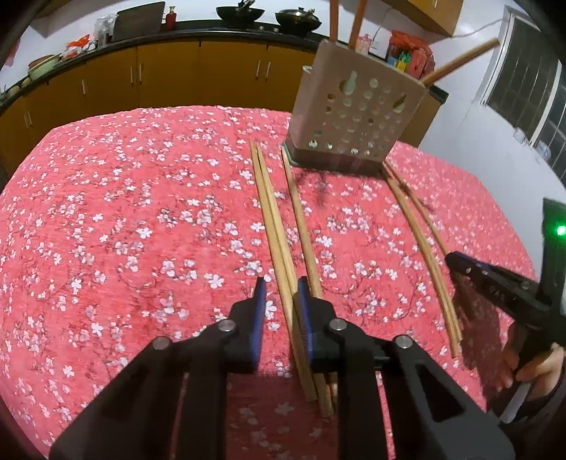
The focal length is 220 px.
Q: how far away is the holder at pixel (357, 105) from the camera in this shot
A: That's 185 millimeters.
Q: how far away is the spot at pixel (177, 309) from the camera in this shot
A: That's 119 millimeters.
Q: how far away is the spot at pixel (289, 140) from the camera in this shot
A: That's 245 millimeters.
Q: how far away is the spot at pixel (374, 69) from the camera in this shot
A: That's 147 millimeters.
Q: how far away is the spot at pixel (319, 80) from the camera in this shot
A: That's 161 millimeters.
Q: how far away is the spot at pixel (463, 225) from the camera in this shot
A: That's 271 millimeters.
